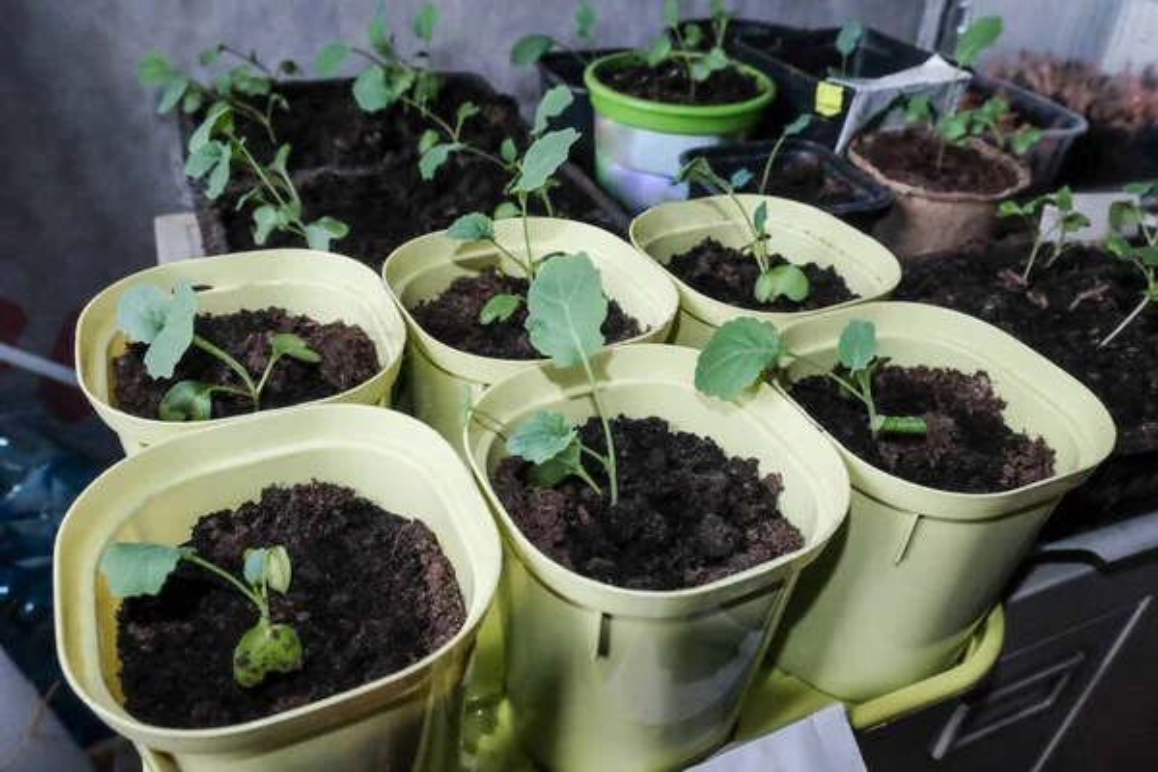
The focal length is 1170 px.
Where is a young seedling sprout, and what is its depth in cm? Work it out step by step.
Pixel: (566, 346)
Edges: (562, 479), (568, 255)
Span in the image = √((568 - 562)² + (479 - 255)²) = 224 px
Real span ≈ 6.7 cm
Depth = focal length · real span / span in the image = 1170 · 6.7 / 224 = 35.0 cm
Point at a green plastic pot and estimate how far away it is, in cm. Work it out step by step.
Pixel: (929, 531)
Edges: (844, 697), (1006, 334)
Span in the image = √((1006 - 844)² + (697 - 334)²) = 398 px
Real span ≈ 13.0 cm
Depth = focal length · real span / span in the image = 1170 · 13.0 / 398 = 38.2 cm
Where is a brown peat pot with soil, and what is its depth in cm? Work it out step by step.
Pixel: (937, 188)
Edges: (850, 159), (1021, 190)
Span in the image = √((1021 - 850)² + (190 - 159)²) = 174 px
Real span ≈ 8.7 cm
Depth = focal length · real span / span in the image = 1170 · 8.7 / 174 = 58.5 cm
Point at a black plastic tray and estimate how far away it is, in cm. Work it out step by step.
Pixel: (788, 153)
Edges: (684, 153), (890, 199)
Span in the image = √((890 - 684)² + (199 - 153)²) = 211 px
Real span ≈ 9.8 cm
Depth = focal length · real span / span in the image = 1170 · 9.8 / 211 = 54.3 cm
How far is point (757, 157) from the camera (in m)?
0.549
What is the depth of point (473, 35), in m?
0.643
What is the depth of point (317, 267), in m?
0.424
